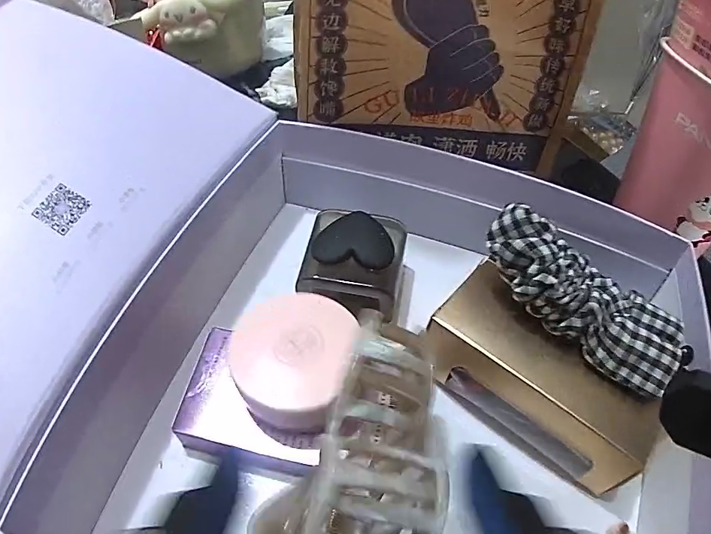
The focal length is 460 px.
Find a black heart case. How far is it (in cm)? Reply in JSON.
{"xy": [353, 252], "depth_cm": 19.2}
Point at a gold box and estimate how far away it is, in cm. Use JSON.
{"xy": [533, 380], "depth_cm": 15.4}
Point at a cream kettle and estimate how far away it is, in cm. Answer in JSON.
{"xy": [207, 14], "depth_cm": 28.0}
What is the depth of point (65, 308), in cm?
13.5
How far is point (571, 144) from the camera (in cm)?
31.5
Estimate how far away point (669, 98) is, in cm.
15.7
